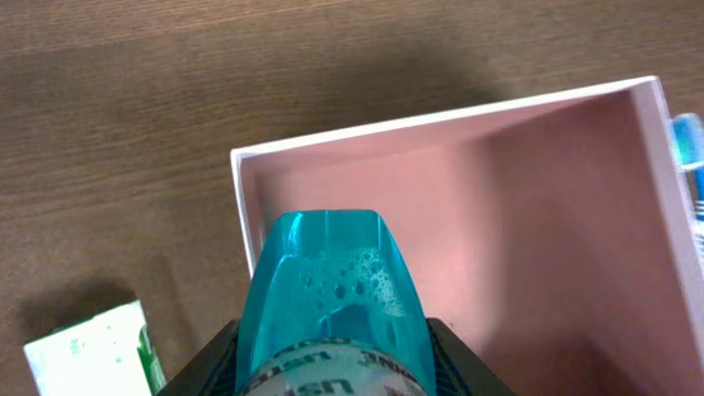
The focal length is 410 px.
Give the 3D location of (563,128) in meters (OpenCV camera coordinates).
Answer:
(0.130, -0.042, 0.255)

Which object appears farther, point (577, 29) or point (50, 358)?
point (577, 29)

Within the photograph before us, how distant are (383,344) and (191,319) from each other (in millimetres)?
203

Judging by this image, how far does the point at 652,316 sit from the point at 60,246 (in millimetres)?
331

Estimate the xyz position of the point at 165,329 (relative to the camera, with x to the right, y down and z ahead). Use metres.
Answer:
(-0.111, 0.079, 0.243)

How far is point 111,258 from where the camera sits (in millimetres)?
243

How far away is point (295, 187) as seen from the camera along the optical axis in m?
0.260

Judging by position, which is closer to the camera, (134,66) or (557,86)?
(134,66)

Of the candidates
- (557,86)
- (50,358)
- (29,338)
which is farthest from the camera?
(557,86)

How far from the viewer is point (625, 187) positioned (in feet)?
0.703

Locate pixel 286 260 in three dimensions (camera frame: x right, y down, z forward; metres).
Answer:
(-0.014, 0.013, 0.085)

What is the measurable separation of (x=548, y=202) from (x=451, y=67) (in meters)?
0.110

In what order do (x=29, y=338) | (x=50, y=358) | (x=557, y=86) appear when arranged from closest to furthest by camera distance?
(x=50, y=358) < (x=29, y=338) < (x=557, y=86)

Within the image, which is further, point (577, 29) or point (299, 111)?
point (577, 29)

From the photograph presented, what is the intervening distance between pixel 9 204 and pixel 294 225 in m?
0.244

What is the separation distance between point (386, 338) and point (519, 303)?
0.221 meters

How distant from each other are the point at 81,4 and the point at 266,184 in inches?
6.49

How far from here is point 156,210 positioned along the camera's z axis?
248 mm

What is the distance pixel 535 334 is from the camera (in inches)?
10.53

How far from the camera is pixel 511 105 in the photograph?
0.593 ft

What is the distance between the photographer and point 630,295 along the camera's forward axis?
0.227 m

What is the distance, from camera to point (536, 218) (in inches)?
10.82

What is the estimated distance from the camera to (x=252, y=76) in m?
0.262
